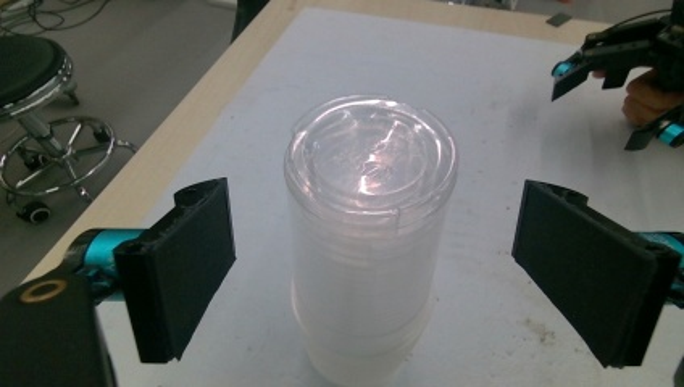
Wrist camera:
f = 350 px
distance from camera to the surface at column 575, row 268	0.08 m
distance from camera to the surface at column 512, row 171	0.34 m
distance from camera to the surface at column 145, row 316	0.07 m
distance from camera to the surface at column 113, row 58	1.59 m
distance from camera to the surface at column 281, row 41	0.48 m
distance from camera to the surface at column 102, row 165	1.03 m
